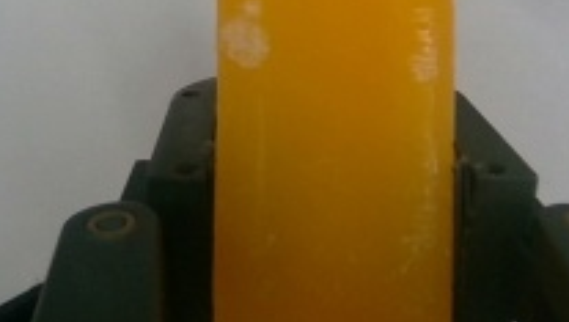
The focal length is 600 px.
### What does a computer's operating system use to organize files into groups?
Folders, also called directories

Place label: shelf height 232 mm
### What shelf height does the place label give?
The label gives a shelf height of 232 mm.

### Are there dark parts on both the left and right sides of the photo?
Yes, on both sides

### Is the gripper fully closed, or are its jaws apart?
Open, with jaws apart

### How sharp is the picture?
Slightly blurry

### What's the spatial distance between the spot at pixel (196, 260) and the translucent orange rectangular block at (336, 105), in cm?
2.8

### Depth reading at the spot at pixel (17, 39), in cm?
19.6

